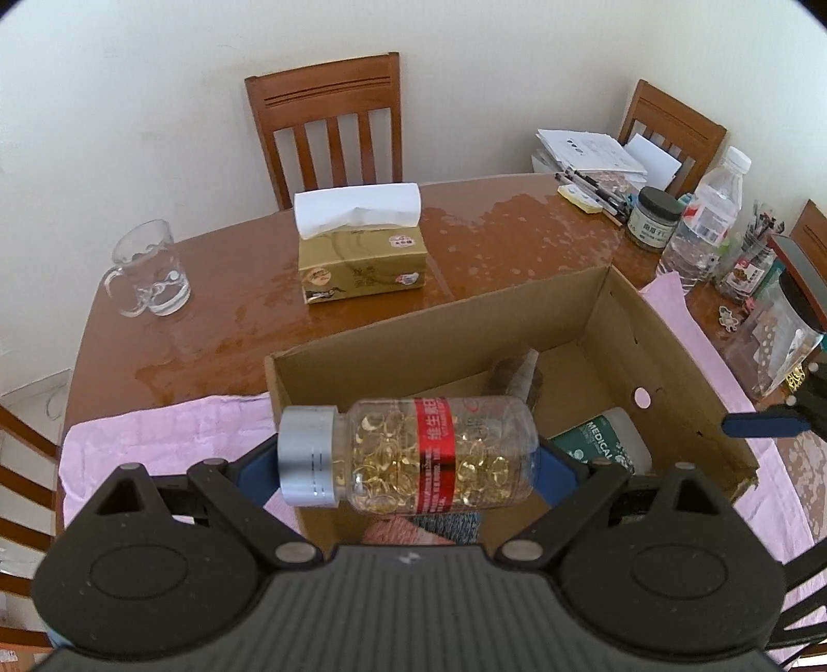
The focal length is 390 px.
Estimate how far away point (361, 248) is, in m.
0.375
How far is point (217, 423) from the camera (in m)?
0.312
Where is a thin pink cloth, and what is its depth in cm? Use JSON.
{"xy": [168, 439], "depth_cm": 29.9}
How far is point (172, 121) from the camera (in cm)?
69.3
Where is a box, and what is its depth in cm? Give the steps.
Location: (346, 262)
Edge pixels: (299, 270), (426, 251)
Span in pixels = sqrt((426 - 299)**2 + (270 - 251)**2) = 128 px
True span ~ 12.8 cm
Distance from the camera = focal length * true span / span in pixels = 390 * 12.8 / 128 = 39.0 cm
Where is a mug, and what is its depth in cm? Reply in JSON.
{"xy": [144, 257], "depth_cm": 33.3}
